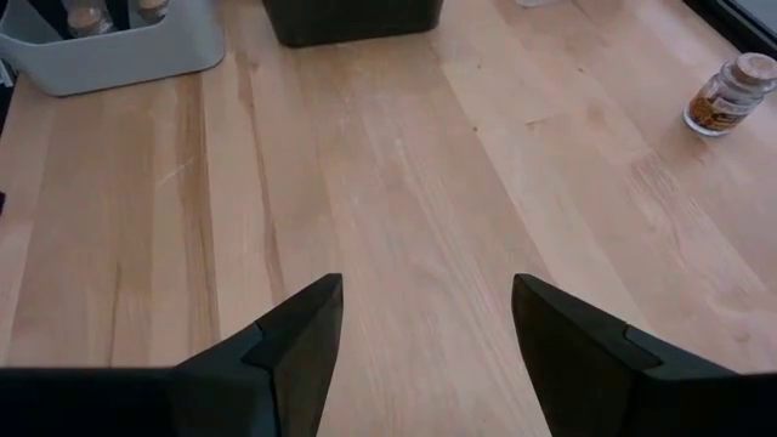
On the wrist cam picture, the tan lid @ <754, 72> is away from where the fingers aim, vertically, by 0.058 m up.
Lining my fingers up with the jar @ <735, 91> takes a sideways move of 0.265 m to the right.
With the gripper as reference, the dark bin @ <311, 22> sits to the left.
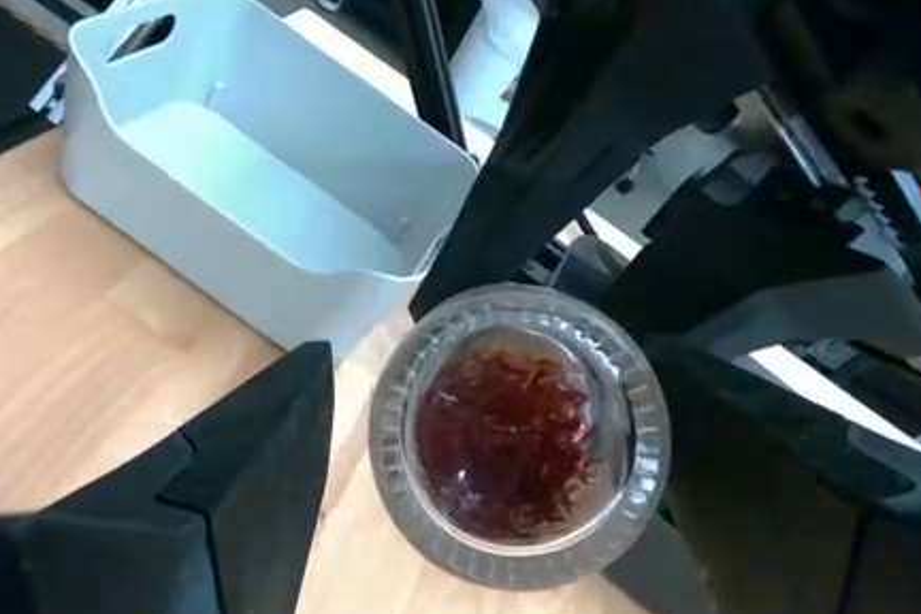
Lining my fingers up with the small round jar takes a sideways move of 0.005 m to the right.
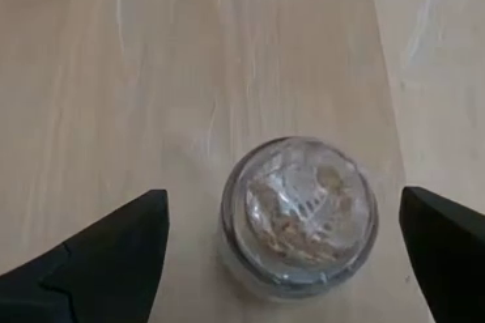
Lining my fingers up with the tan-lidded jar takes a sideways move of 0.002 m to the right.
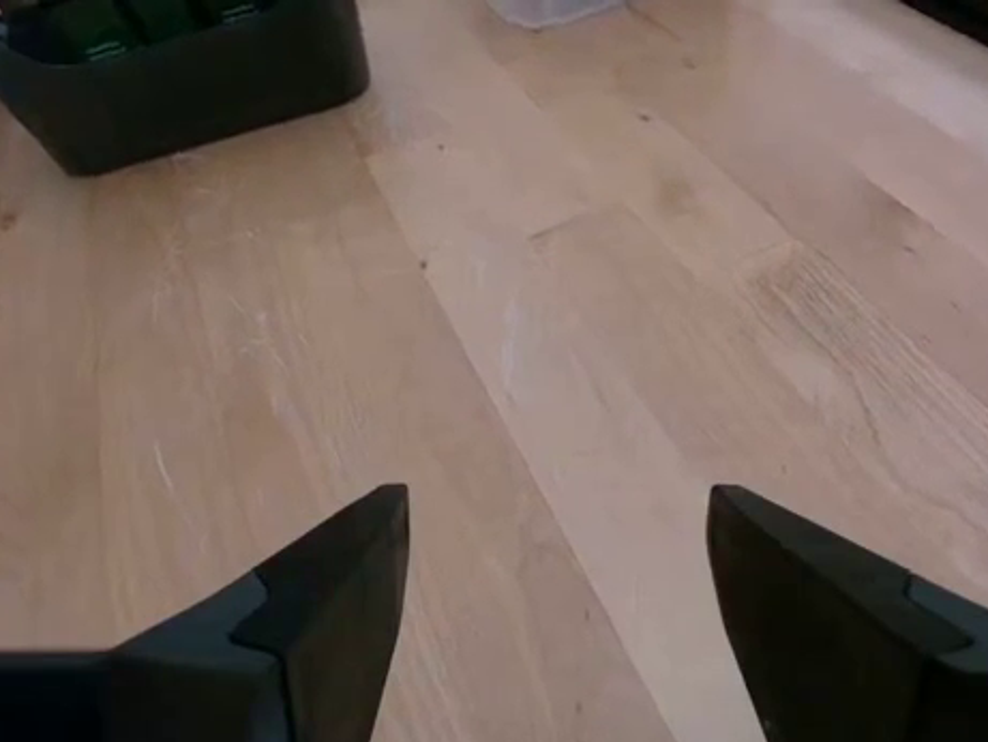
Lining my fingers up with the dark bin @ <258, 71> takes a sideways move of 0.131 m to the left.
